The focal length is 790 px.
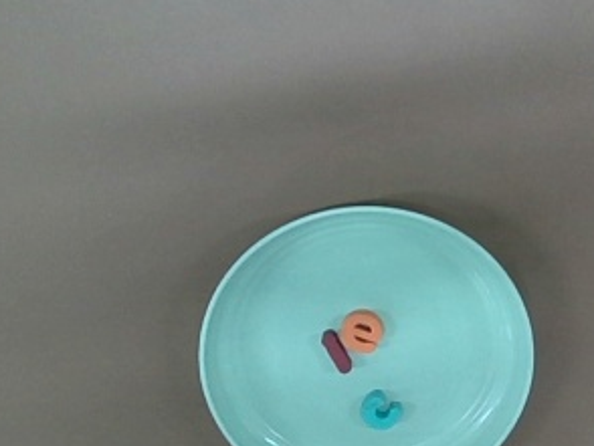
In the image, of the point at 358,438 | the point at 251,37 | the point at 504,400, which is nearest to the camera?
the point at 251,37

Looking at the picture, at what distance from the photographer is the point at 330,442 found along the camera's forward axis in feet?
1.631

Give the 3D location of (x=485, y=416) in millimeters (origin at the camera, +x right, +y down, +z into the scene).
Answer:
(117, 121, 473)

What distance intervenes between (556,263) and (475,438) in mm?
121

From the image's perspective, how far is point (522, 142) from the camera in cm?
43.8

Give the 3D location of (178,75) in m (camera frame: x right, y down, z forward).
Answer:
(-0.063, -0.081, 0.446)

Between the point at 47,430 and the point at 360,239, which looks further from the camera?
the point at 47,430

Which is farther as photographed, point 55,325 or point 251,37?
point 55,325

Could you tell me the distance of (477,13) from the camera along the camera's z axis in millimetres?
421

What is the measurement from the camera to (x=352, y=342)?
47.3 centimetres

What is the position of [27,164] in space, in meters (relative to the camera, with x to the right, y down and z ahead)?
(-0.149, -0.033, 0.469)

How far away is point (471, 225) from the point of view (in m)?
0.455

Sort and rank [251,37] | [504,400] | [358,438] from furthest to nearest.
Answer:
[358,438] > [504,400] > [251,37]

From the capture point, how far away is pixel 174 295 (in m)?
0.485

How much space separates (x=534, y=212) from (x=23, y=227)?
11.73 inches

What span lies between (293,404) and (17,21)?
269mm

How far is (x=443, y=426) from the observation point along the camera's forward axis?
0.485m

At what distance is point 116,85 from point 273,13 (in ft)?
0.314

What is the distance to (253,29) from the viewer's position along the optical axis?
435 millimetres

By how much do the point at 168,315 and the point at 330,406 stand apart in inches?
4.48

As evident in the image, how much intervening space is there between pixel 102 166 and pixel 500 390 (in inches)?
10.59

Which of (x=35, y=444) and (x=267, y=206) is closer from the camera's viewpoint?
(x=267, y=206)

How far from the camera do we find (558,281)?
46.1 centimetres
